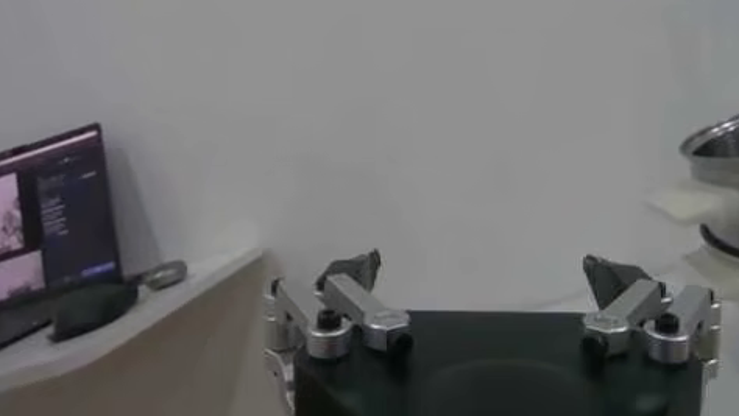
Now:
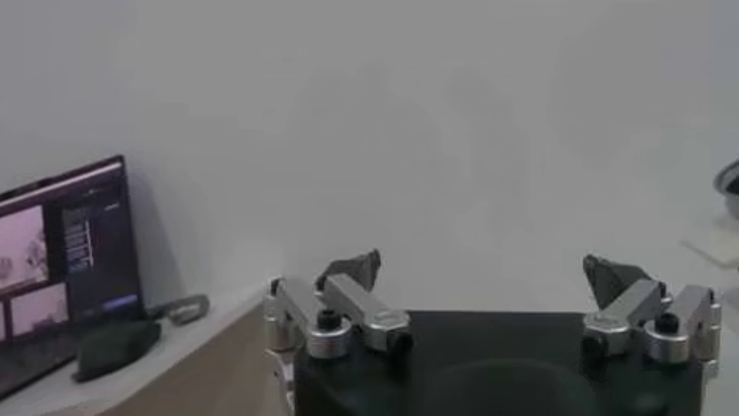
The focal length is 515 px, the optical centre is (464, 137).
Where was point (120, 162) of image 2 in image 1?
[97, 130]
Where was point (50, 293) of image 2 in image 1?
[26, 261]
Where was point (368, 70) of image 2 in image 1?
[347, 41]
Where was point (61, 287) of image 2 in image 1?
[37, 255]
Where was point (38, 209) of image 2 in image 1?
[12, 177]
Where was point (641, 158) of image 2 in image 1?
[616, 130]
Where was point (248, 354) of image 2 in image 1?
[227, 322]
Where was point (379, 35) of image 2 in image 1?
[358, 5]
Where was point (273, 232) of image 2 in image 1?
[252, 202]
